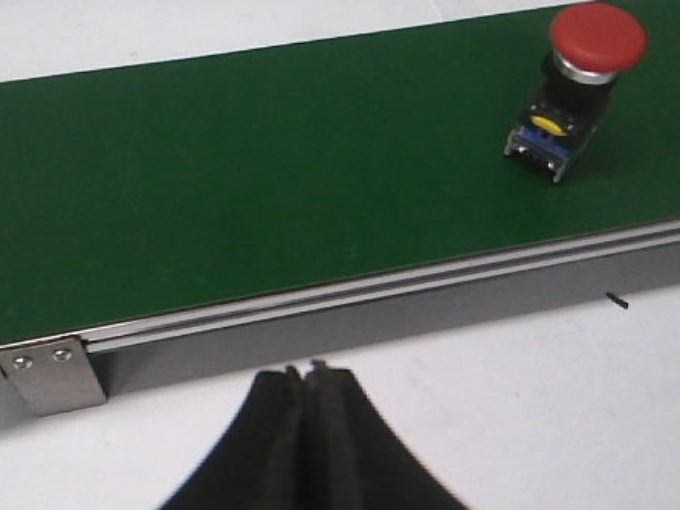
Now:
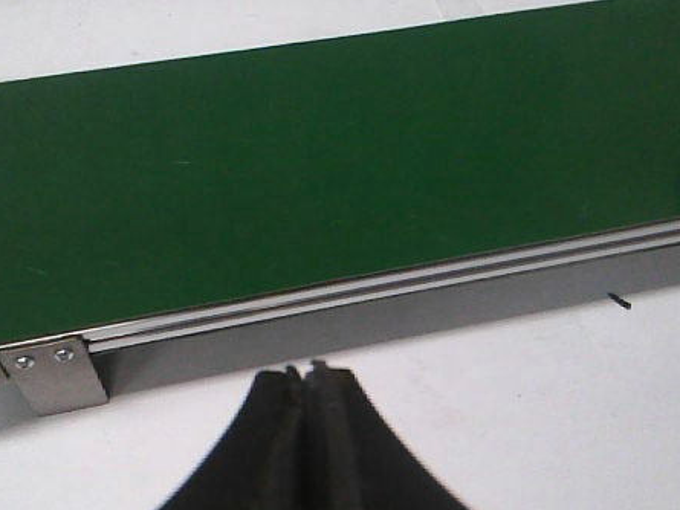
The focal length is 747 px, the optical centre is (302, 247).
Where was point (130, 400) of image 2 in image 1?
[128, 401]
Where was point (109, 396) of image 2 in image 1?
[107, 396]
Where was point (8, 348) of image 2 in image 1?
[6, 349]
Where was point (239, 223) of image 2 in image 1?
[237, 223]
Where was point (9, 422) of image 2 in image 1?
[8, 422]
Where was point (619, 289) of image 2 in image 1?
[617, 289]
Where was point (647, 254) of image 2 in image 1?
[645, 254]
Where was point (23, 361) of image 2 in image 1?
[21, 361]
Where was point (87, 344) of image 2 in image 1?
[85, 344]
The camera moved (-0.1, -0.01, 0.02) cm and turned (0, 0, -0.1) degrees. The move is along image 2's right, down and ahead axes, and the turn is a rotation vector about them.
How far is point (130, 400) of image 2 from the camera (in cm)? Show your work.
Same point in image 1: (128, 401)
Lens distortion: small
Corrected for the turn = (128, 401) rotated by (0, 0, 0.1) degrees = (128, 401)
Parallax in x = 128 − 130 = -2 px, too small to triangulate
Estimated depth ≈ 36.2 cm
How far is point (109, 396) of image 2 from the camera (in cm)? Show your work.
Same point in image 1: (107, 396)
Lens distortion: small
Corrected for the turn = (107, 396) rotated by (0, 0, 0.1) degrees = (107, 396)
Parallax in x = 107 − 109 = -2 px, too small to triangulate
Estimated depth ≈ 36.2 cm
